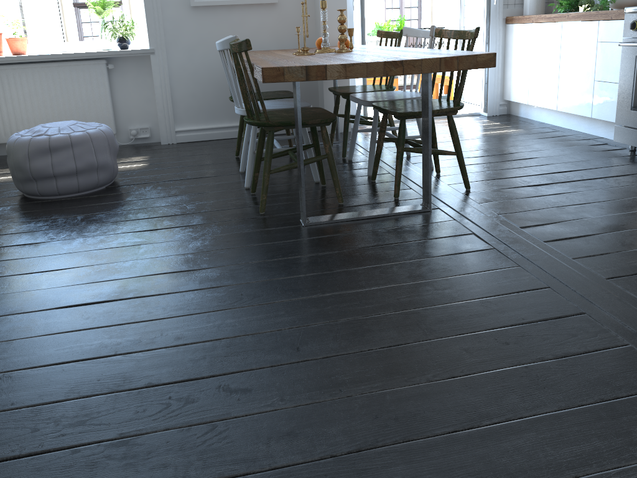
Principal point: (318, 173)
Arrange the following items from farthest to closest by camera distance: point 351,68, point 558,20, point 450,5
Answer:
point 450,5
point 558,20
point 351,68

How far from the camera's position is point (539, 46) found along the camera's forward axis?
4452 mm

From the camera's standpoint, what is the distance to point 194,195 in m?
3.03

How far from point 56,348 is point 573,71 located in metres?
3.86

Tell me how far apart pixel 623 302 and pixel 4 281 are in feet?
7.01

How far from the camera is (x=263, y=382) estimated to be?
1.38 m

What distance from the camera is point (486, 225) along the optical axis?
2343 millimetres

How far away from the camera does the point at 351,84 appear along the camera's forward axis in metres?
4.71

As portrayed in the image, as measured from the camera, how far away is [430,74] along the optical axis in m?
2.42

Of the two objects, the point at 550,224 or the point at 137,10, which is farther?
the point at 137,10

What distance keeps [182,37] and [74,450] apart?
11.9ft

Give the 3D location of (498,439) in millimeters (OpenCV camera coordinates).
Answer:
(378, 559, 1151)

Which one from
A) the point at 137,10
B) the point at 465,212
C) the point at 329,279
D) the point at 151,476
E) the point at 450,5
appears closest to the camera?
the point at 151,476

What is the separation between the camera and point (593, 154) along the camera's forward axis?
3.48 meters

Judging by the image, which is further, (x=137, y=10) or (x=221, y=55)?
(x=137, y=10)

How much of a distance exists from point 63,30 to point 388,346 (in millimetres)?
4222

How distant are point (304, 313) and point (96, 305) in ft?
2.31

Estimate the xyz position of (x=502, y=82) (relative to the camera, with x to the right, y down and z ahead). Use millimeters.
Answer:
(1688, -837, 5030)

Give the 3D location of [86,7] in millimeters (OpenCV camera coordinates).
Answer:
(-1949, -1396, 4596)

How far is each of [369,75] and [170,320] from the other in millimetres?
1227

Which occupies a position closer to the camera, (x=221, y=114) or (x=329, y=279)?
(x=329, y=279)

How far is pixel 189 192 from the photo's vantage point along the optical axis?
3.08 meters

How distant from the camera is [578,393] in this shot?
128cm
